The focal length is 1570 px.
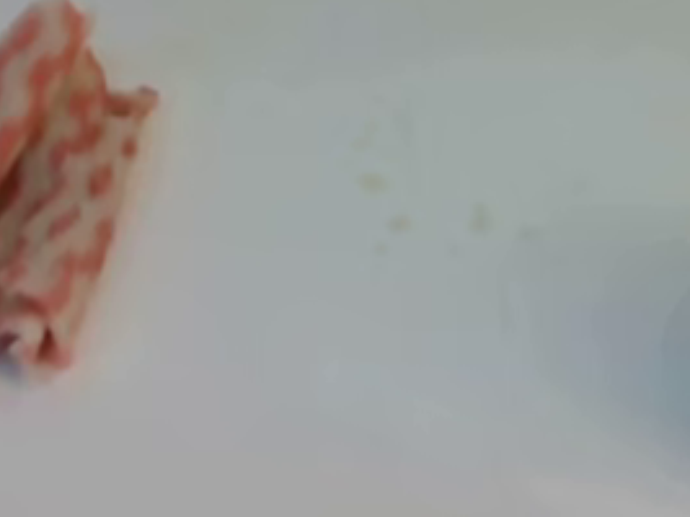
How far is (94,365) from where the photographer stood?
35.4 cm

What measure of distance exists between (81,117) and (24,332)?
0.08m

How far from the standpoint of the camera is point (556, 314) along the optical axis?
371mm

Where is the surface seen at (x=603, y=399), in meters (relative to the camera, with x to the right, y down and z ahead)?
(0.058, 0.032, 0.351)

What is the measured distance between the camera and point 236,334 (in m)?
0.36

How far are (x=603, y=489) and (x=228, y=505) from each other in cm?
7.8

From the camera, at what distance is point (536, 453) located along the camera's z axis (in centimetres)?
33.8

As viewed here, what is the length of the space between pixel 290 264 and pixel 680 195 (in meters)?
0.11

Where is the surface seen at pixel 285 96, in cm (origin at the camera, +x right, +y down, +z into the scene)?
(-1.6, -4.5, 43.5)

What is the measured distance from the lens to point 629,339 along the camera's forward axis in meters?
0.36

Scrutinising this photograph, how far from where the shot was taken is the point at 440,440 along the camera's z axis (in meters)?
0.34

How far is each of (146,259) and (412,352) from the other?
0.07 m

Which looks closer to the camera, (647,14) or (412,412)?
(412,412)

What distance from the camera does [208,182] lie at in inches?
15.96

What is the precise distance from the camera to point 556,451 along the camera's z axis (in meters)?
0.34

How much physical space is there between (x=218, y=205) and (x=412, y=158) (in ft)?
0.18

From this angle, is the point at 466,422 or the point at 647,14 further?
the point at 647,14

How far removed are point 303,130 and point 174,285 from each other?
2.75 inches

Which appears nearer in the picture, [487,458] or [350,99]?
[487,458]

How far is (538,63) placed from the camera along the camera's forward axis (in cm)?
45.1

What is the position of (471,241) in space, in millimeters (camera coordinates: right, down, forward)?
(31, -4, 390)
